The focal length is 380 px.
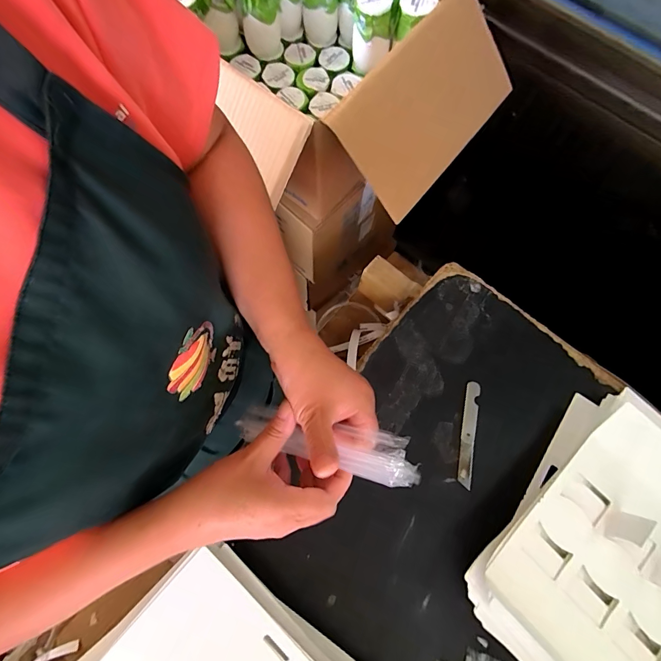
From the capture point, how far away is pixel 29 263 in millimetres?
172

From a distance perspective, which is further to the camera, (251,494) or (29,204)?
(251,494)

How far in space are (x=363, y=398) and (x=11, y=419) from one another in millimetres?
220

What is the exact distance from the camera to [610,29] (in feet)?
1.974

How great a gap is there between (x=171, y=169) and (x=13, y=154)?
93 millimetres

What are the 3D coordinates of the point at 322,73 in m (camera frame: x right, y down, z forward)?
(-0.013, -0.425, 0.633)

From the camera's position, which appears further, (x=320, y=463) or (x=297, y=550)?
(x=297, y=550)

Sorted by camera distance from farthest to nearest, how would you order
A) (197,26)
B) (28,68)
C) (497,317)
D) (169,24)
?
(497,317)
(197,26)
(169,24)
(28,68)

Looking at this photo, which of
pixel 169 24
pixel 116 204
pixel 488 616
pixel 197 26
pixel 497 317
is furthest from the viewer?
pixel 497 317

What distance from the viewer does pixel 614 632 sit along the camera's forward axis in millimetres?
422

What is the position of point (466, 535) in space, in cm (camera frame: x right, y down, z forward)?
(18.1, 27.2, 49.7)

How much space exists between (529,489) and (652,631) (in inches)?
7.01

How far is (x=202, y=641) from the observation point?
0.404 meters

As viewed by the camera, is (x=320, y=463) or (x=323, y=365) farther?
(x=323, y=365)

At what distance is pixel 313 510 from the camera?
0.920 feet

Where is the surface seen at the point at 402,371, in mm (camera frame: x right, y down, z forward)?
(108, 62, 565)

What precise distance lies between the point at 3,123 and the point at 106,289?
0.081 metres

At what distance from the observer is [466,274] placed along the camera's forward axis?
62.2cm

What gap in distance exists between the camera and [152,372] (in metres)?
0.243

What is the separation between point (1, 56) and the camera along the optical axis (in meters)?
0.152

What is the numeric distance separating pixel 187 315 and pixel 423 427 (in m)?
0.395

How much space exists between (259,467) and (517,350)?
0.461 meters

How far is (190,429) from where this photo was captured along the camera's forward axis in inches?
12.24
